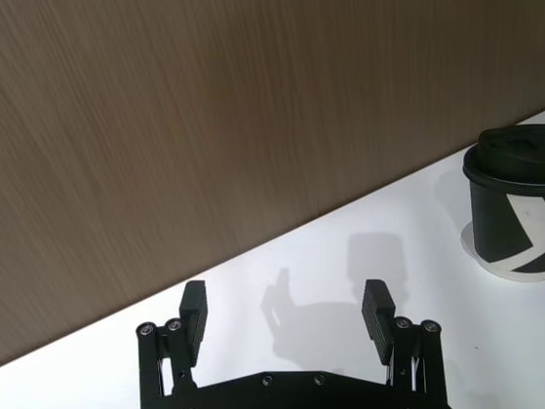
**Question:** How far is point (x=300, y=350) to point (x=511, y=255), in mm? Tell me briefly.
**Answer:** Roughly 174 mm in a straight line.

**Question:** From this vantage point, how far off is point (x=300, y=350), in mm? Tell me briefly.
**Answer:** Close to 261 mm.

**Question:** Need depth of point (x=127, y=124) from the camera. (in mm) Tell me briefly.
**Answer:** Depth: 320 mm.

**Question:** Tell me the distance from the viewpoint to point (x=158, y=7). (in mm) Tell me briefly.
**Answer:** Somewhere near 300 mm.

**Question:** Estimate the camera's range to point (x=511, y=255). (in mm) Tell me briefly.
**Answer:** Estimated at 287 mm.

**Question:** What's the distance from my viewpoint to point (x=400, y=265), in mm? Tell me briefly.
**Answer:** It's 317 mm away.

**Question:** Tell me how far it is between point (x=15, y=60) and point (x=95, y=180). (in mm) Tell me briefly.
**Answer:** Estimated: 103 mm.

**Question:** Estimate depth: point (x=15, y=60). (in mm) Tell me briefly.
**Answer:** Roughly 271 mm from the viewpoint.

